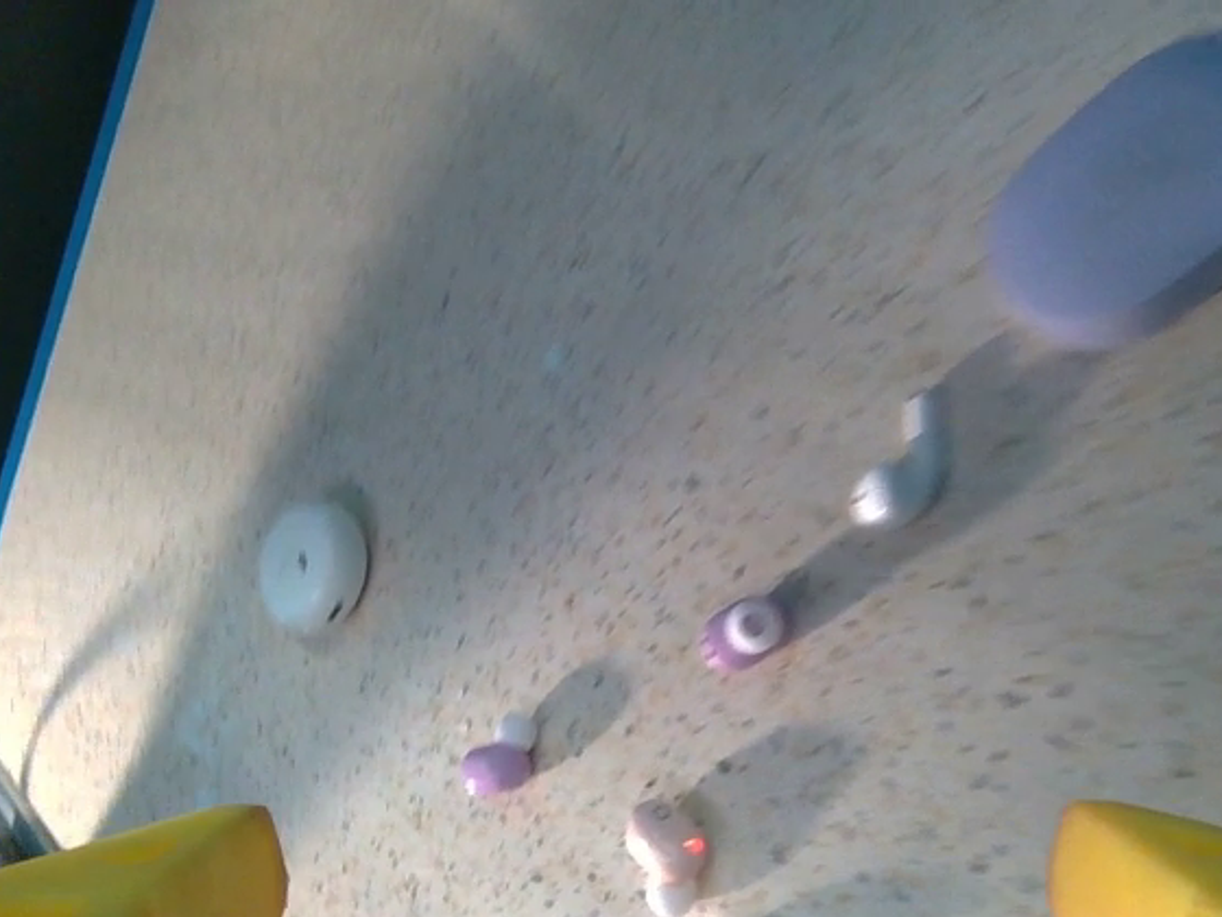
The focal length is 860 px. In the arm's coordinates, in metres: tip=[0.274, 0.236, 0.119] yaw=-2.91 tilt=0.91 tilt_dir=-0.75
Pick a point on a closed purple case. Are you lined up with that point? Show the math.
Closed purple case: pixel (1161, 188)
Spot straight below the gripper: (961, 803)
Offset right in the image ≈ 0.055 m
Offset up in the image ≈ 0.106 m
Image right, in the arm's axes = (cos(yaw), sin(yaw)) = (cos(-2.91), sin(-2.91)) = (-0.973, -0.230)
Image up, in the arm's axes = (-sin(yaw), cos(yaw)) = (0.230, -0.973)
Move = offset right × image right + offset up × image up = 0.055 × (-0.973, -0.230) + 0.106 × (0.230, -0.973) = (-0.029, -0.116) m
Target = tip + move = (0.274, 0.236) + (-0.029, -0.116) = (0.245, 0.120) m
Distance to move = √((-0.029)² + (-0.116)²) = 0.120 m
Lined up (within 0.02 m)? 0.120 ≥ 0.02, so no
